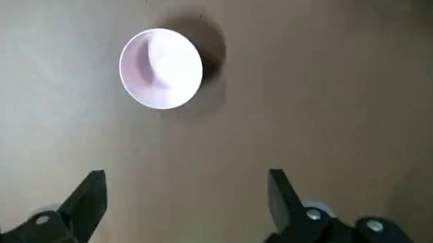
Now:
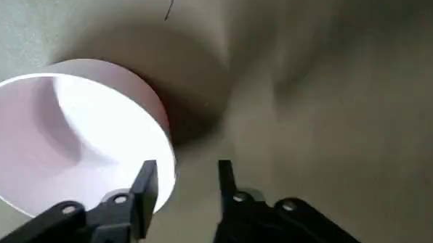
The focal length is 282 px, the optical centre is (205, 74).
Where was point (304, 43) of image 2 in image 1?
[255, 31]
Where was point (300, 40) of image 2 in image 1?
[253, 30]
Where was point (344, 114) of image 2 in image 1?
[275, 65]
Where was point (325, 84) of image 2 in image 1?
[265, 50]
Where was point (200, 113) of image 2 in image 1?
[211, 62]
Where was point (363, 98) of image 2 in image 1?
[282, 57]
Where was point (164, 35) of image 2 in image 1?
[199, 25]
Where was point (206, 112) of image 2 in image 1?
[214, 62]
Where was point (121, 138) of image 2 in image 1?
[174, 72]
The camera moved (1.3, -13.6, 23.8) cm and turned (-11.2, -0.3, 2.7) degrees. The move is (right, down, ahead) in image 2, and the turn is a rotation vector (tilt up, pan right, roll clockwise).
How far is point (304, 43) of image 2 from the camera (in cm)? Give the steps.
Match in image 1: (255, 31)
Lens distortion: small
With the camera's turn undone = (255, 31) rotated by (11.2, 0.3, -2.7) degrees = (256, -31)
Shift in y = -31 - 43 = -74 px
Pixels from centre = -31 - 74 = -105 px
Depth = (focal length × move down - pixels from centre × move ahead) / shift = (282 × (-13.6) - (-105) × 23.8) / (-74) = (-3835.2 - (-2499)) / (-74) = -1336.2 / (-74) = 18.1 cm
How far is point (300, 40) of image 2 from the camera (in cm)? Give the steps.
Match in image 1: (253, 30)
Lens distortion: small
With the camera's turn undone = (253, 30) rotated by (11.2, 0.3, -2.7) degrees = (254, -32)
Shift in y = -32 - 40 = -72 px
Pixels from centre = -32 - 74 = -106 px
Depth = (focal length × move down - pixels from centre × move ahead) / shift = (282 × (-13.6) - (-106) × 23.8) / (-72) = (-3835.2 - (-2522.8)) / (-72) = -1312.4 / (-72) = 18.2 cm
